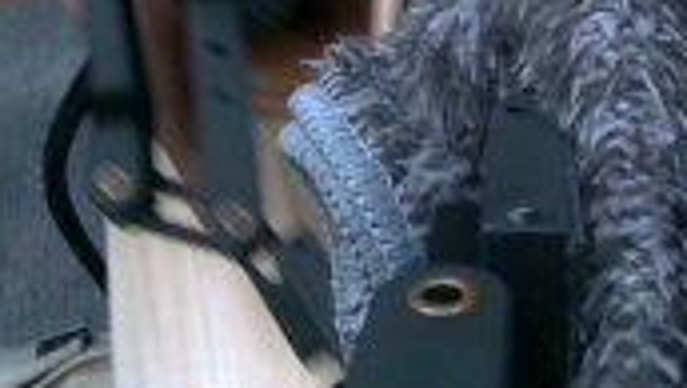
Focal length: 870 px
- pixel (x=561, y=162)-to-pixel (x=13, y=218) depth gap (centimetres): 126.9
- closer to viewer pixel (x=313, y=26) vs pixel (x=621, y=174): pixel (x=621, y=174)
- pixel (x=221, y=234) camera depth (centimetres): 16.3
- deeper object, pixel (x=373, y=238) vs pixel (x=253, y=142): pixel (x=253, y=142)
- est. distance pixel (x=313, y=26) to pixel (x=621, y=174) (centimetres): 12.4
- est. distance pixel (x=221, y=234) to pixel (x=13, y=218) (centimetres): 126.8
